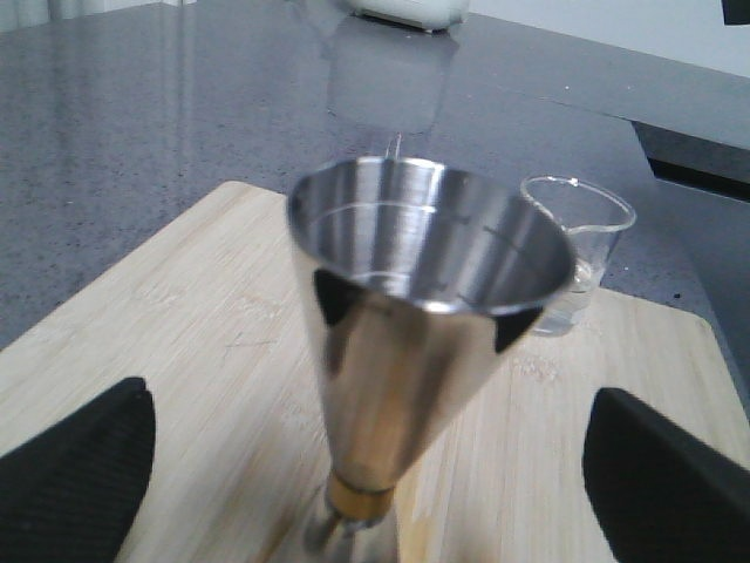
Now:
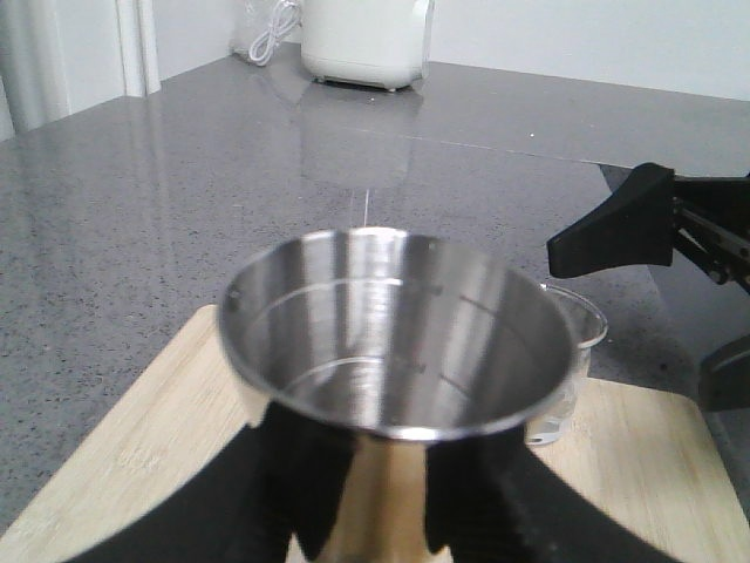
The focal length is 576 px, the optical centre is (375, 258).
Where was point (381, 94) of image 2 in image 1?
[417, 33]
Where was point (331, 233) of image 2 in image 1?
moved
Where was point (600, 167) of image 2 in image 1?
[632, 123]
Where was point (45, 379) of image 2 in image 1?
[66, 227]
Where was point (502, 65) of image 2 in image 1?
[543, 22]
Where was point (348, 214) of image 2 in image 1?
[375, 131]
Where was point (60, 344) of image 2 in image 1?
[83, 200]
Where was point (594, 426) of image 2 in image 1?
[605, 328]
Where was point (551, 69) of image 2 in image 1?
[593, 33]
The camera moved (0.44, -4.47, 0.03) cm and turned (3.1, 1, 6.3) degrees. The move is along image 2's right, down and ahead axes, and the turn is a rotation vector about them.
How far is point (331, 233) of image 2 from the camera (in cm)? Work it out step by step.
Match in image 1: it moved, so can't triangulate
Depth by eye: about 10.0 cm
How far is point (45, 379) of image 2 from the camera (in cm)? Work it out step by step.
Match in image 1: (66, 227)
Lens distortion: small
With the camera's turn undone = (66, 227) rotated by (-3.1, -1, -6.3) degrees = (53, 293)
Shift in y = 293 - 379 = -86 px
Pixels from centre = 293 - 258 = 35 px
Depth = (focal length * move down - pixels from centre * move ahead) / shift = (576 * (-4.47) - 35 * 0.03) / (-86) = (-2574.72 - 1.05) / (-86) = -2575.77 / (-86) = 30.0 cm
